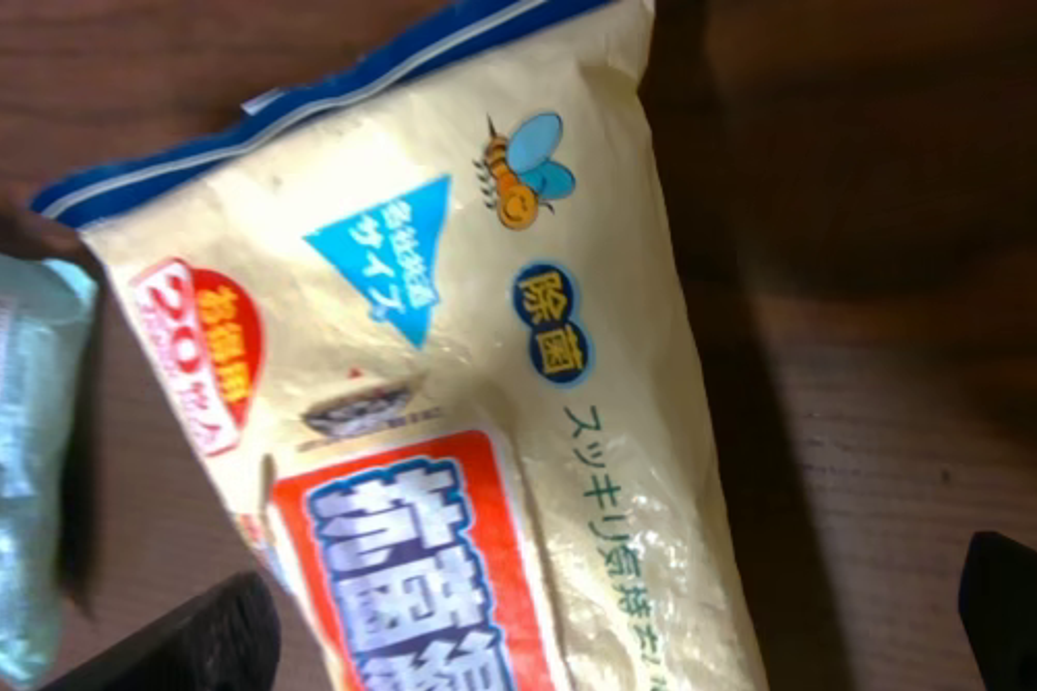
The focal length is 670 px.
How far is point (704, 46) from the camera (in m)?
0.126
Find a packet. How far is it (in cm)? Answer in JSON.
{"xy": [17, 303], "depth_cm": 17.6}
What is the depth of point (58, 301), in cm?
18.1
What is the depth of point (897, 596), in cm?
12.9
